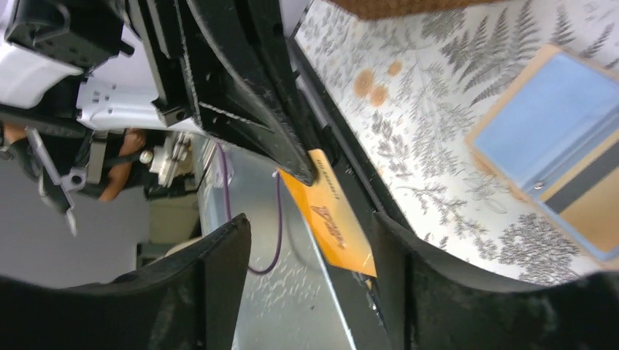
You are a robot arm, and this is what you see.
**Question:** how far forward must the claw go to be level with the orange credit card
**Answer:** 0.027 m

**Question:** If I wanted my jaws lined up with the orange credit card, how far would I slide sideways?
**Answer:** right: 0.007 m

